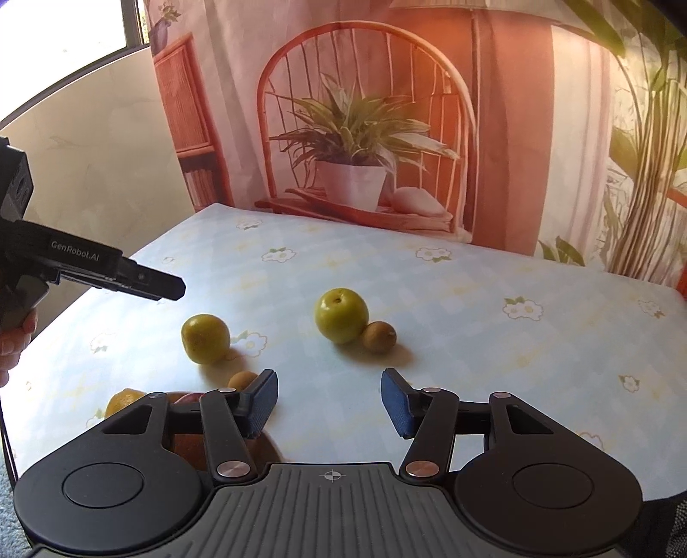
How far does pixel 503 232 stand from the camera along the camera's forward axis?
45.3 cm

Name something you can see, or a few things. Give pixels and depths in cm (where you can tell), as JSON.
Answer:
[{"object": "lemon", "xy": [122, 400]}, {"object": "green fruit", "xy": [341, 315], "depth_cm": 26.4}, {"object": "yellow-green fruit", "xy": [205, 338], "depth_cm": 26.4}]

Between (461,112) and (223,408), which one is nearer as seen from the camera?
(223,408)

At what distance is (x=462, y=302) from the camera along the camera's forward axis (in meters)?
0.307

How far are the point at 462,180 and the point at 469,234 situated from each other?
0.304 feet

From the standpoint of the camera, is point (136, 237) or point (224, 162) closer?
point (224, 162)

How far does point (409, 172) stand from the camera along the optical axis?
0.467 metres

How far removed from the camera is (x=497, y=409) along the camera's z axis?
0.079 meters

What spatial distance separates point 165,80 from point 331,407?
2.665ft

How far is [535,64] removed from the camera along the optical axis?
0.263 m

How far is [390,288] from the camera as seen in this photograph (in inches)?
13.44

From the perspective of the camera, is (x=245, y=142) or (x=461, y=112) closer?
(x=461, y=112)

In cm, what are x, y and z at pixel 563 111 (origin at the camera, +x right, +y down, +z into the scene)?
(31.1, -25.2, 28.5)

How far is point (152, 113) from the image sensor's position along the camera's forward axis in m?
0.776

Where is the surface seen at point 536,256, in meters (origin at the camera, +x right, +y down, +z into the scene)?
(0.337, -0.072, 0.440)

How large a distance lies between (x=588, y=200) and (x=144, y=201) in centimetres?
117.9

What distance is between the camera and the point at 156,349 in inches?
12.22

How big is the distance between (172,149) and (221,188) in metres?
0.368
